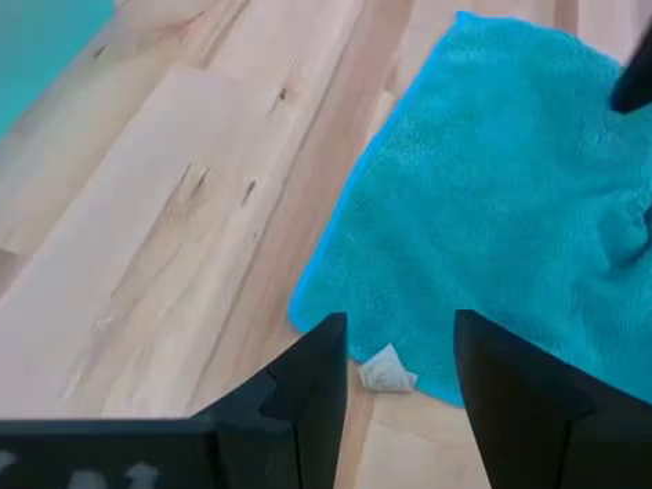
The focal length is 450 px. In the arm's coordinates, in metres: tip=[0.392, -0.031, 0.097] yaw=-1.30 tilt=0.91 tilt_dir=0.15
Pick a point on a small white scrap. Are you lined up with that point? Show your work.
Small white scrap: pixel (387, 369)
Spot straight below the gripper: (348, 415)
Gap right in the image ≈ 0.018 m
Gap up in the image ≈ 0.021 m
Image right, in the arm's axes = (cos(yaw), sin(yaw)) = (cos(-1.30), sin(-1.30)) = (0.267, -0.964)
Image up, in the arm's axes = (-sin(yaw), cos(yaw)) = (0.964, 0.267)
Move = gap right × image right + gap up × image up = 0.018 × (0.267, -0.964) + 0.021 × (0.964, 0.267) = (0.025, -0.012) m
New position = tip + move = (0.392, -0.031) + (0.025, -0.012) = (0.417, -0.043) m
Distance to move = √(0.025² + (-0.012)²) = 0.028 m
Lined up (within 0.02 m)? 0.028 ≥ 0.02, so no
